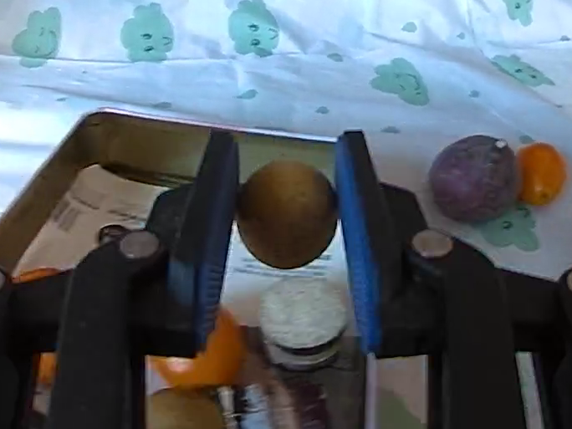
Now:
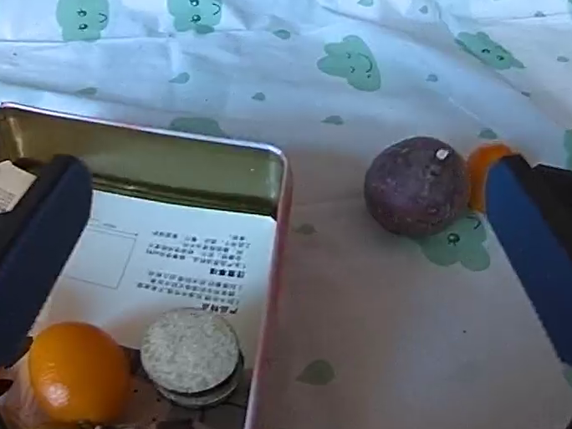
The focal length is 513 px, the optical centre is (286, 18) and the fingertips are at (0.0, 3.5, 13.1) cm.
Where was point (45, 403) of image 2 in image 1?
[167, 371]
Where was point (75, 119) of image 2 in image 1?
[174, 122]
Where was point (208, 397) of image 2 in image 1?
[318, 356]
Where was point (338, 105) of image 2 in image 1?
[393, 117]
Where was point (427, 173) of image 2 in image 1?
[488, 162]
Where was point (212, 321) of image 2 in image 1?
[319, 286]
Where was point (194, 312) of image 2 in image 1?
[301, 280]
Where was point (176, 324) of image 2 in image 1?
[288, 290]
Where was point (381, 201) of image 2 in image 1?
[447, 190]
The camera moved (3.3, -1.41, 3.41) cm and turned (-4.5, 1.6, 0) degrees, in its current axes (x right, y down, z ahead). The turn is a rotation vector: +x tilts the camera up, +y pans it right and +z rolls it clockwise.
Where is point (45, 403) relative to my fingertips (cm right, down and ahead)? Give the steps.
In image 1: (167, 371)
Lens distortion: too large to triangulate
Estimated depth ≈ 11.8 cm
Right of the camera ≈ -7.9 cm
Down from the camera ≈ 12.6 cm
Offset = (right, down, depth) − fingertips = (-7.9, 12.6, 11.8) − (0.0, 3.5, 13.1) = (-7.9, 9.1, -1.3) cm
Between the fingers? no
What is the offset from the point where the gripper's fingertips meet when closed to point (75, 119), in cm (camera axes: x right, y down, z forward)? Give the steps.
In image 1: (174, 122)
Lens distortion: too large to triangulate
Estimated depth ≈ 22.1 cm
Right of the camera ≈ -9.8 cm
Down from the camera ≈ 4.7 cm
Offset = (right, down, depth) − fingertips = (-9.8, 4.7, 22.1) − (0.0, 3.5, 13.1) = (-9.8, 1.2, 9.0) cm
Between the fingers? no
